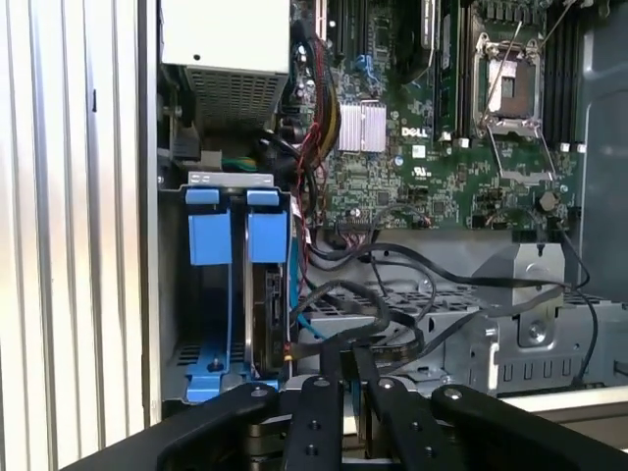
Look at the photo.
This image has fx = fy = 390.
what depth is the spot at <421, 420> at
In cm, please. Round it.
9 cm or so.
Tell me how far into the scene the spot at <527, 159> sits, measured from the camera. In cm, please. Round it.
Approximately 40 cm.
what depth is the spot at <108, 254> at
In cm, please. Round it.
About 33 cm from the camera.
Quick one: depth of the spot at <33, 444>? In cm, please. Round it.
Maybe 32 cm.
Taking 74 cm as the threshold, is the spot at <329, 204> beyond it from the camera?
no
